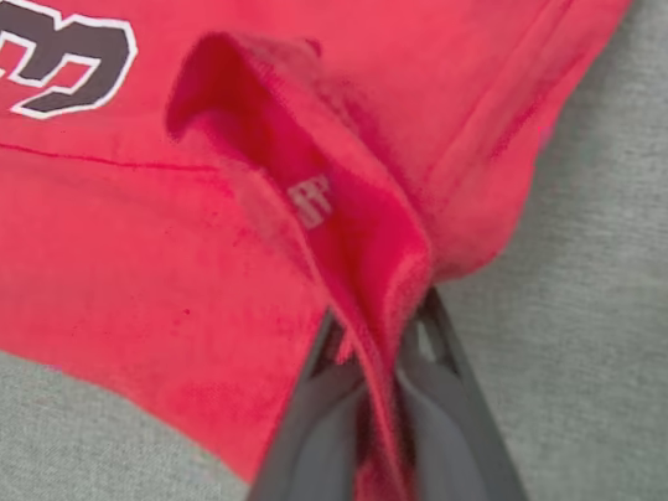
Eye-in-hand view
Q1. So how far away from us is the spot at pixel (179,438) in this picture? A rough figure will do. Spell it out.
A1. One hundred eighty-seven millimetres

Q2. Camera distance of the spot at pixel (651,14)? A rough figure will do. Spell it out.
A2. One hundred fifty-four millimetres

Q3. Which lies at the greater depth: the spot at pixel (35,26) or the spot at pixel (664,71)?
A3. The spot at pixel (35,26)

